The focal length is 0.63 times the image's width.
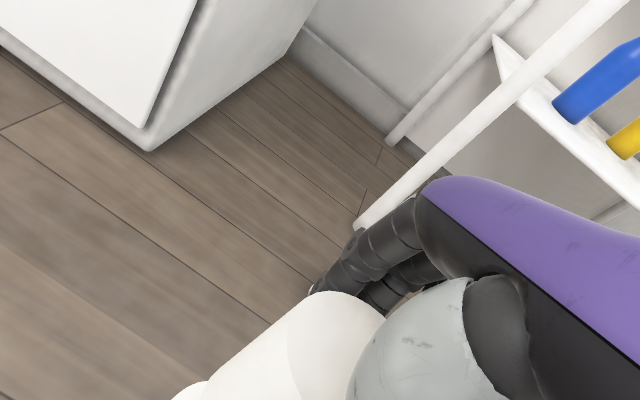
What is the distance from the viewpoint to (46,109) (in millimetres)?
624

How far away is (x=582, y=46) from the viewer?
96.3 centimetres

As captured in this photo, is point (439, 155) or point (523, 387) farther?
point (439, 155)

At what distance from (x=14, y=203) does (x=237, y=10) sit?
15.36 inches

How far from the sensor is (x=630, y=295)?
0.088 m

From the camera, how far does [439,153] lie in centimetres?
72.7

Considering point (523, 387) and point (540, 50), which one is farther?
point (540, 50)

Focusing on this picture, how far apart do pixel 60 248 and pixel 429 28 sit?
99.5cm

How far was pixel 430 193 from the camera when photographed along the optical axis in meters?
0.194

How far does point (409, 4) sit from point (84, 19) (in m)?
0.808

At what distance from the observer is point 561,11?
3.077ft

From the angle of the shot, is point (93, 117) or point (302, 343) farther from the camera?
point (93, 117)

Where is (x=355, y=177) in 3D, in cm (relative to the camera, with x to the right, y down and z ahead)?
(8.8, -5.5, 100.9)

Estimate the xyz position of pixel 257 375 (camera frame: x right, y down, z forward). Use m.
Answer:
(-0.035, 0.099, 0.230)

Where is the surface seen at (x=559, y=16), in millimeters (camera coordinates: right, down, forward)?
(553, -423, 944)

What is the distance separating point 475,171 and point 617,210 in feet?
1.284

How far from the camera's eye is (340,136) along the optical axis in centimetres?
109.2

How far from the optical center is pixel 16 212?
508 millimetres

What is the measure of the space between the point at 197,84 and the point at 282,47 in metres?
0.482

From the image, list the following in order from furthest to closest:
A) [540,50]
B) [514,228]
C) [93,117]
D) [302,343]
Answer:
[93,117], [540,50], [302,343], [514,228]

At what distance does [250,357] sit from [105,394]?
0.979ft

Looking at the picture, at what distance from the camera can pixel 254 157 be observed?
835 millimetres

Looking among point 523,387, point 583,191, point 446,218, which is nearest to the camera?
point 523,387
